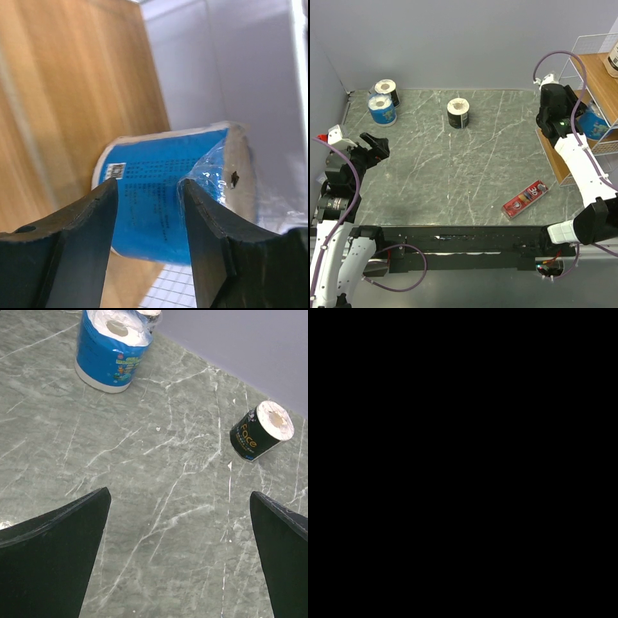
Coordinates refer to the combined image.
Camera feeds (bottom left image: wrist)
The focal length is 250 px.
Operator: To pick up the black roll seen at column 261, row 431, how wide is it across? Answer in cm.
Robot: 9.1 centimetres.
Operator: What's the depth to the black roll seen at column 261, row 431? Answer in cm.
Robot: 50.4 centimetres.
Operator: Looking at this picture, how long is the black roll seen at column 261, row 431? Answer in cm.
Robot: 13.9 centimetres.
